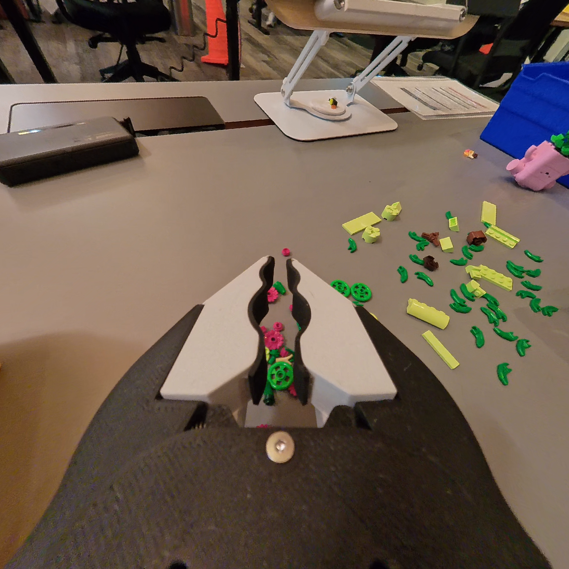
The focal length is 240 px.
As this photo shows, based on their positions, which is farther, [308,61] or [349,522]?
[308,61]

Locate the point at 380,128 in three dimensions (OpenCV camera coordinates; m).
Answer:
(0.165, -0.266, 0.408)

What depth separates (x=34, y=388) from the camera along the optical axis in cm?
14.5

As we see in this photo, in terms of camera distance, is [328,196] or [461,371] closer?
[461,371]

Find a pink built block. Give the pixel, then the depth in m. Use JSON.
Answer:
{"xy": [537, 166], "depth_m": 0.333}

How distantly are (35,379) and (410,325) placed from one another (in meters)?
0.269

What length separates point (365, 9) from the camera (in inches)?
9.65

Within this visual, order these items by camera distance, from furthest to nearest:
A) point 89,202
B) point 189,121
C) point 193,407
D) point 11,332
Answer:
point 189,121, point 89,202, point 11,332, point 193,407

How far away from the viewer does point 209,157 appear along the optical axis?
303 millimetres

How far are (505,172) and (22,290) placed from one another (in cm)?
61.8

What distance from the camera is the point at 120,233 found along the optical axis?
21.9cm

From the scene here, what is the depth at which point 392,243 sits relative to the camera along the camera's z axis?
259mm

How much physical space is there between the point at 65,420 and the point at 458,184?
0.487m

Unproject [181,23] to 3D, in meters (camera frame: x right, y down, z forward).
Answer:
(-1.170, -2.959, 2.704)

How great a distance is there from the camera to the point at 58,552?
0.125 feet

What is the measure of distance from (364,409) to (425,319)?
0.175 metres

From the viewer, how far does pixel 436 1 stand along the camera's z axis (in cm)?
28.9

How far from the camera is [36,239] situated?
203 mm
